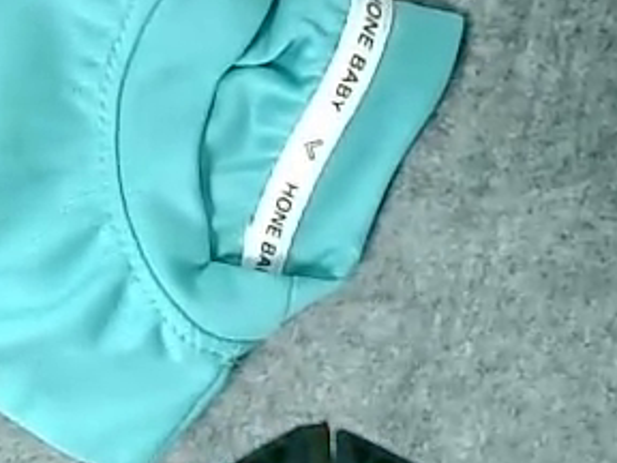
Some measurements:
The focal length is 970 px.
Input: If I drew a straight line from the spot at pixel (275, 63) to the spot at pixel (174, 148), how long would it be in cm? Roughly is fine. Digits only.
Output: 3
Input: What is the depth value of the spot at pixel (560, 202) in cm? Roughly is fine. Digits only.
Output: 22
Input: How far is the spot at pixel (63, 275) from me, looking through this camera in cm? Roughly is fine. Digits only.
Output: 22
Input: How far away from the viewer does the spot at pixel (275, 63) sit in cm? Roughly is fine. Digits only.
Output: 21
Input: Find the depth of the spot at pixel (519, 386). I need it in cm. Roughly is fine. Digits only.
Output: 23
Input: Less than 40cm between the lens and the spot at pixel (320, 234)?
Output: Yes
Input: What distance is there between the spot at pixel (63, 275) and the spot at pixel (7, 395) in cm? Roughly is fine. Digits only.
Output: 3
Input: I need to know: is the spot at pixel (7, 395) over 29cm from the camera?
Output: No
